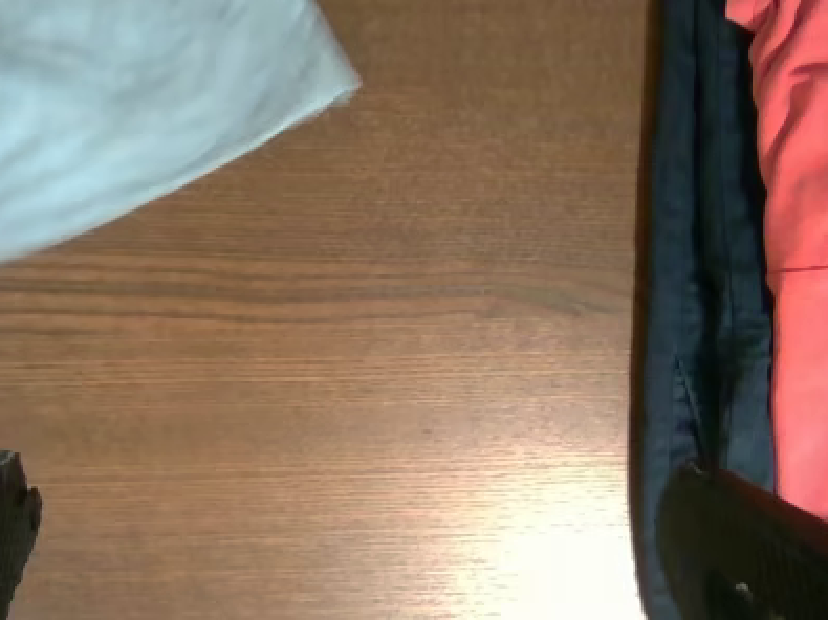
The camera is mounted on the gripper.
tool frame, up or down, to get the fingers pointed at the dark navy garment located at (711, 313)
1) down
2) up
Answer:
1) down
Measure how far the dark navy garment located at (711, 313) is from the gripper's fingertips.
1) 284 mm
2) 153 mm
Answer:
1) 284 mm
